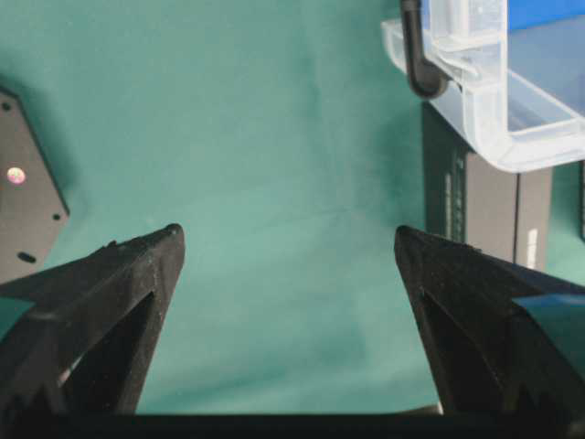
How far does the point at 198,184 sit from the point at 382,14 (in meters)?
0.168

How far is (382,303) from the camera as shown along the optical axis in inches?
19.07

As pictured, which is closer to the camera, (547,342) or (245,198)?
(547,342)

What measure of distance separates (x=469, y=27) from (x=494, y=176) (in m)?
0.133

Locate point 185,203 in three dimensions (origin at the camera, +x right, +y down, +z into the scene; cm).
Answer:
(-7.1, -0.8, 41.9)

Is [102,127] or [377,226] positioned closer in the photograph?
[102,127]

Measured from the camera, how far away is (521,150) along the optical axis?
0.245 m

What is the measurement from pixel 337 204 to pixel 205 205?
0.098 m

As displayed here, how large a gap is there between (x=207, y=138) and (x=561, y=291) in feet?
1.037

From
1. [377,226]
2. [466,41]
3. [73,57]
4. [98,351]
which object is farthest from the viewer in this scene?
[377,226]

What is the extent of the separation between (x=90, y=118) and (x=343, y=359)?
0.956 feet

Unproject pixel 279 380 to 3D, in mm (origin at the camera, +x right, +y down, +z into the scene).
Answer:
(-4, 147, 515)

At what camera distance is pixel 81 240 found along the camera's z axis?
42.4 centimetres

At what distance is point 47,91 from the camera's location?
370mm

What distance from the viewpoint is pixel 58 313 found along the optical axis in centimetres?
9.7

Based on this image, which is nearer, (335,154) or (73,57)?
(73,57)

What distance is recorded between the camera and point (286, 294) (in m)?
0.469

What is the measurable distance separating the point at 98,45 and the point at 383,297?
29.0 cm

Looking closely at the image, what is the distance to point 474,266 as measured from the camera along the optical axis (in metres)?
0.121

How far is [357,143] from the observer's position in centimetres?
41.2

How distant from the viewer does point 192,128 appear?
0.392 m

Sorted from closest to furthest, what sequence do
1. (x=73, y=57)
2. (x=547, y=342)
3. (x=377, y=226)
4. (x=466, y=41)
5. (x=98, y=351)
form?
1. (x=547, y=342)
2. (x=98, y=351)
3. (x=466, y=41)
4. (x=73, y=57)
5. (x=377, y=226)

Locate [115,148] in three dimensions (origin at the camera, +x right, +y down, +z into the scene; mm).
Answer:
(-113, -45, 393)
